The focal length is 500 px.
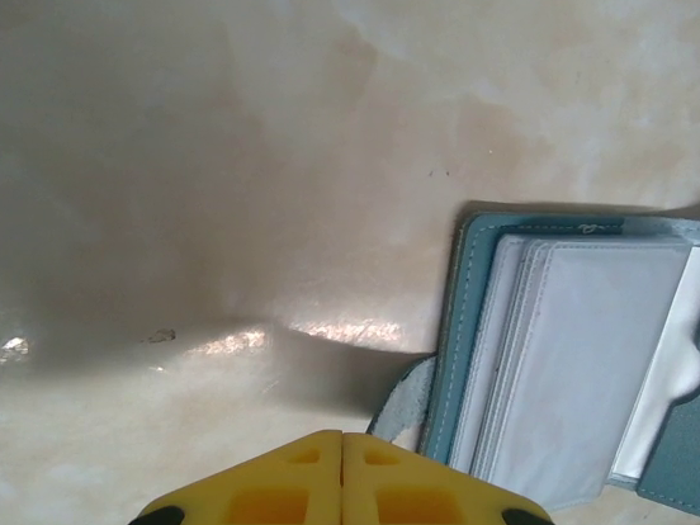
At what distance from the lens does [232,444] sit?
12.4cm

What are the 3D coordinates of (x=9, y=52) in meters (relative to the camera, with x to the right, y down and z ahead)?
(-0.057, -0.035, 0.082)

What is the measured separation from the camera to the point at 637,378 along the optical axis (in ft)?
0.542

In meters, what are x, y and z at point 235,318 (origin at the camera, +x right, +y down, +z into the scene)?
(-0.026, 0.013, 0.113)

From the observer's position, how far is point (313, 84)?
10.4cm

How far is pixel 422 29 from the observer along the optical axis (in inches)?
4.30

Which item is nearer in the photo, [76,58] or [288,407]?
[76,58]

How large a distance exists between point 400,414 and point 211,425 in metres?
0.051

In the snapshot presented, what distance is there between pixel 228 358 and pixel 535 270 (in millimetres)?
81

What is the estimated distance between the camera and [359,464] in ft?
0.251

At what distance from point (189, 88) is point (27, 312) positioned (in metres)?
0.054

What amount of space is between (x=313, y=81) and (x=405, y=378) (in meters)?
0.080

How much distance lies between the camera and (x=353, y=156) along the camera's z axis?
0.112 metres

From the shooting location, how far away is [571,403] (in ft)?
0.506

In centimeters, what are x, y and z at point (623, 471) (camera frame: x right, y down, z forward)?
(10.2, 7.8, 18.4)

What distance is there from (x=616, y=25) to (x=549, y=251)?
60 mm

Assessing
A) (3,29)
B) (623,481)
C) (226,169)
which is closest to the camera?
(3,29)

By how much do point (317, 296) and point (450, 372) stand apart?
45 millimetres

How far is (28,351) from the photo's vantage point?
98mm

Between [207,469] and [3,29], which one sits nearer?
[3,29]

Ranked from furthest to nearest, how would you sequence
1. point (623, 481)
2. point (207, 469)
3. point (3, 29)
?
1. point (623, 481)
2. point (207, 469)
3. point (3, 29)

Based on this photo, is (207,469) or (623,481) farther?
(623,481)

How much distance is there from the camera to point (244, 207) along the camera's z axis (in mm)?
106
